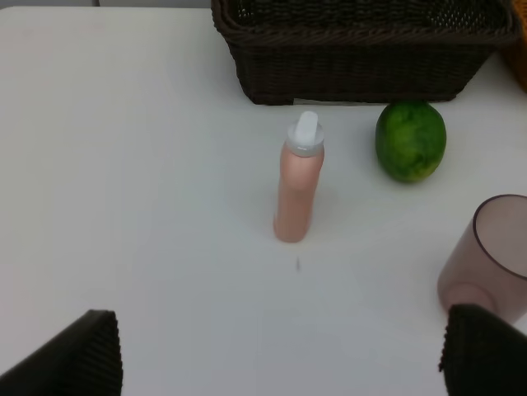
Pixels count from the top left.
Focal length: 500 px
How far is the dark basket @ [354, 58] away from the pink bottle @ [298, 186]? Answer: About 17.7 centimeters apart.
How wide do my fingers need to spread to hold the pink bottle @ [298, 186]? Answer: Maybe 2.8 centimeters.
Please compare the cup @ [490, 256] and the dark basket @ [354, 58] and say which is nearer to the camera. Answer: The cup is nearer the lens.
Estimate the camera's range to the pink bottle @ [298, 186]. Answer: About 37.0 centimeters.
